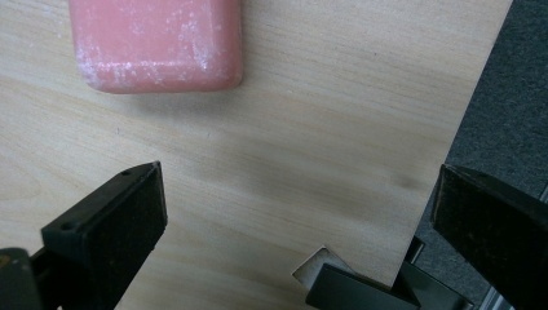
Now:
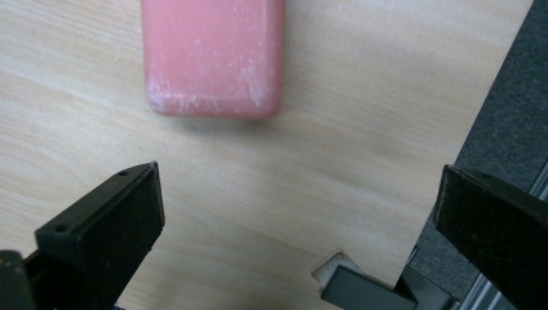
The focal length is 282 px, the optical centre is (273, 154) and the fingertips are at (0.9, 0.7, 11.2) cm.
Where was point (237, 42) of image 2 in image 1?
out of view
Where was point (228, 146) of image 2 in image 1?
[189, 129]
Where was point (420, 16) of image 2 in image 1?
out of view
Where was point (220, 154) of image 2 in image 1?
[181, 138]
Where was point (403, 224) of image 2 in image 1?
[398, 212]
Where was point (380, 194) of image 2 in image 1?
[369, 178]
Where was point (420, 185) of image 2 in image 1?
[415, 164]
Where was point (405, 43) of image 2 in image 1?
out of view
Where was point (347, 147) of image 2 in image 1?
[326, 124]
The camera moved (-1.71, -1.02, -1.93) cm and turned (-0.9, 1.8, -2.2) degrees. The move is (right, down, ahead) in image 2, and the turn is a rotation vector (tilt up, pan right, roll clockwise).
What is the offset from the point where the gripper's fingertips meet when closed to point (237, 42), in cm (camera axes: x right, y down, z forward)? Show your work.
Same point in image 1: out of view, so can't triangulate
Depth by eye ≈ 10.0 cm
Right of the camera = (x - centre x) · depth / focal length = (237 - 273) · 10.0 / 282 = -1.3 cm
Down from the camera = (y - centre y) · depth / focal length = (42 - 154) · 10.0 / 282 = -4.0 cm
Offset = (right, down, depth) - fingertips = (-1.3, -4.0, 10.0) - (0.9, 0.7, 11.2) = (-2.2, -4.7, -1.2) cm
Between the fingers? no
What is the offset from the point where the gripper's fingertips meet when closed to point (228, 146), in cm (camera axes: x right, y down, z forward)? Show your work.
Same point in image 1: (189, 129)
Lens distortion: small
Without the rotation = (189, 129) rotated by (0.9, -1.8, 2.2) degrees = (180, 121)
Disparity in x = 180 - 228 = -48 px
Pixels from centre = 180 - 273 = -93 px
Depth = (focal length · move right - pixels from centre · move ahead) / disparity = (282 · (-1.71) - (-93) · (-1.93)) / (-48) = (-482.22 - 179.49) / (-48) = -661.71 / (-48) = 13.8 cm
Right of the camera = (x - centre x) · depth / focal length = (228 - 273) · 13.8 / 282 = -2.2 cm
Down from the camera = (y - centre y) · depth / focal length = (146 - 154) · 13.8 / 282 = -0.4 cm
Offset = (right, down, depth) - fingertips = (-2.2, -0.4, 13.8) - (0.9, 0.7, 11.2) = (-3.1, -1.1, 2.6) cm
Between the fingers? no
